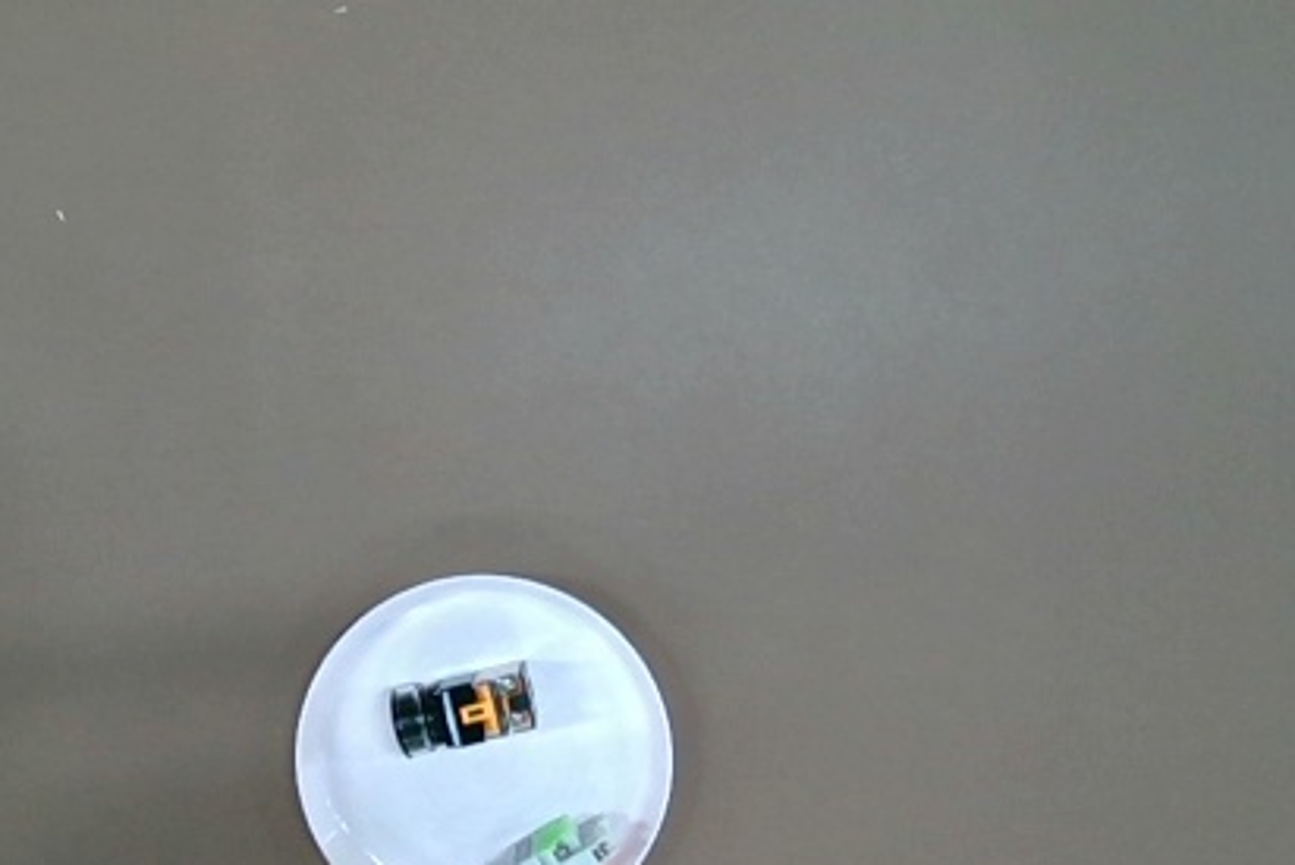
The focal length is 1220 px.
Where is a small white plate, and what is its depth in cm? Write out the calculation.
Position in the image: (403, 828)
Edges: (297, 759), (671, 759)
Size in pixels = 671 - 297 = 374 px
Physical size: about 18.4 cm
Depth = focal length * physical size / size in pixels = 1220 * 18.4 / 374 = 60.0 cm
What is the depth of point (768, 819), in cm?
61.4
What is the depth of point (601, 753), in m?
0.607
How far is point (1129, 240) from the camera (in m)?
0.581
